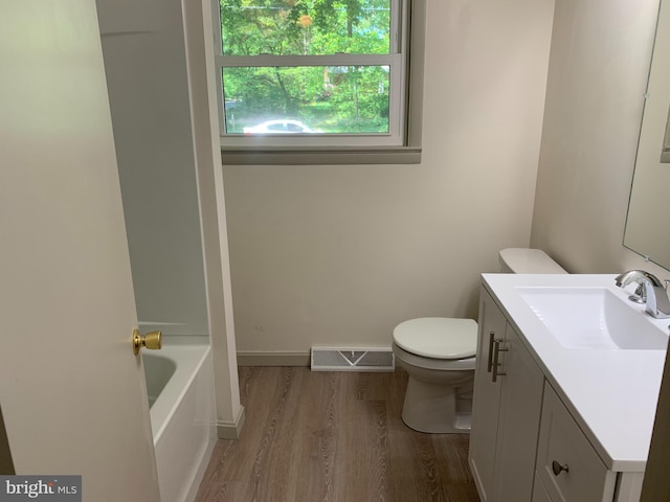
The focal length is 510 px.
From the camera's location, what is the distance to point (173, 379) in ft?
6.14

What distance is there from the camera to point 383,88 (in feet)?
8.49

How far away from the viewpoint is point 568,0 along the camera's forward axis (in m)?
2.18

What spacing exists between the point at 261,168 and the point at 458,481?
1.69 meters

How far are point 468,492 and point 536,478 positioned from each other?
87cm

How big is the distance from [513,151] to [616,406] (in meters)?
1.76

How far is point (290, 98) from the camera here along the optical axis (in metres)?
2.58

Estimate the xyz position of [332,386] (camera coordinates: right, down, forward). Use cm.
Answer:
(-1, 72, 269)

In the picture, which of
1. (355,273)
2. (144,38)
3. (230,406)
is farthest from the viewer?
(355,273)

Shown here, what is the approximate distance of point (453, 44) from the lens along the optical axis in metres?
2.38

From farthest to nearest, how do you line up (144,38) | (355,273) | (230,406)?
1. (355,273)
2. (230,406)
3. (144,38)

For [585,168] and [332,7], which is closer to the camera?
[585,168]

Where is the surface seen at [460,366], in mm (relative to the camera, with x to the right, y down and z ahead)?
(530, 490, 2152)

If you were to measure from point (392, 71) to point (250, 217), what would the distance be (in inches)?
40.7

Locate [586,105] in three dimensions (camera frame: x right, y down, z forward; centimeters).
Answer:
(99, -58, 201)

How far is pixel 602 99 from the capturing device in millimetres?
1886

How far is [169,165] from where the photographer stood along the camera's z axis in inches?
75.4

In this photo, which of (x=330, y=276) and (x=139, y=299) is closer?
(x=139, y=299)

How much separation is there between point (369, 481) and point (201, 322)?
3.05 feet

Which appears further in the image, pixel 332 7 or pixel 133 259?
pixel 332 7

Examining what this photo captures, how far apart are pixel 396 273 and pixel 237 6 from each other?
1.57 meters

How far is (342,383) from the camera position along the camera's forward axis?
8.91ft

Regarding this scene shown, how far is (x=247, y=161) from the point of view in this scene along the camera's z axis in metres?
2.57
